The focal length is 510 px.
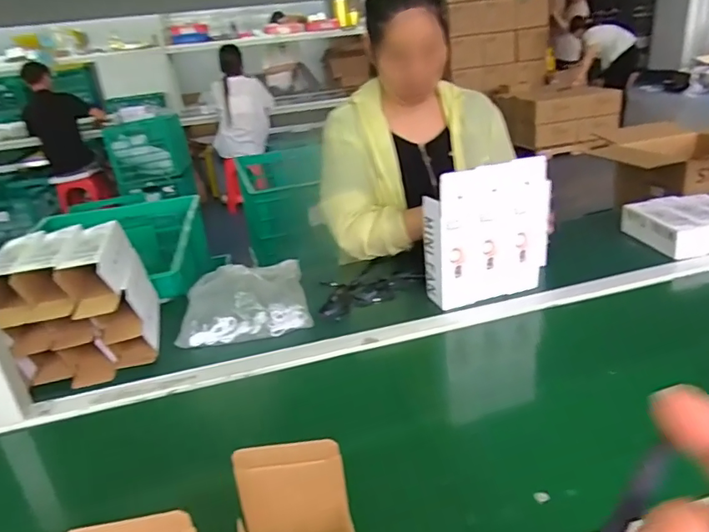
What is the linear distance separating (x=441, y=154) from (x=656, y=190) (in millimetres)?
1193

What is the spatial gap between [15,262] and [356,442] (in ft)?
2.140

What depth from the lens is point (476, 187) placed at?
839 millimetres

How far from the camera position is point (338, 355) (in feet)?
2.771

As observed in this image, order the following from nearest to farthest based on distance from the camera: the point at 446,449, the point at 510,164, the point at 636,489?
the point at 636,489 → the point at 510,164 → the point at 446,449

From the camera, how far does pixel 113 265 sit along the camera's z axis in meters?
0.853

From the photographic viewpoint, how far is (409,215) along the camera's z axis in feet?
3.626

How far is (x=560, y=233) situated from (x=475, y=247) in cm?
153.5

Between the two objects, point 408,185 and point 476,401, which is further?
point 408,185

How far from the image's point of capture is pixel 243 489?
29.3 cm

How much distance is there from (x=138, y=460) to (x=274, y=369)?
0.826 feet

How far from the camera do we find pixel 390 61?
42.73 inches

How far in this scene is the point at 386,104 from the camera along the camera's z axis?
1.177 m

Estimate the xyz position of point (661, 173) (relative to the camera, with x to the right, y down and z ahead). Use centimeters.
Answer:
(116.7, -35.1, 194.8)

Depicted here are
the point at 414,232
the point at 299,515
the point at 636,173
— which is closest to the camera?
the point at 299,515

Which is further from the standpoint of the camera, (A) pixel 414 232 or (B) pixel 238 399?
(A) pixel 414 232

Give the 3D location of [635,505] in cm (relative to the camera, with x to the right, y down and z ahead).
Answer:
(9.8, 8.3, 17.8)

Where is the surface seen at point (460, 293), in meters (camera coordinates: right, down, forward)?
(0.190, 0.049, 0.916)

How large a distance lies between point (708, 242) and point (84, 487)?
1.222 m

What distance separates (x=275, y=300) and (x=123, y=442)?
0.353 m

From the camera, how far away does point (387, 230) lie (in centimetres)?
110.2

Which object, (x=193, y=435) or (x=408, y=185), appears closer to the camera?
(x=193, y=435)

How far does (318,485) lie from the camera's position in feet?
0.956
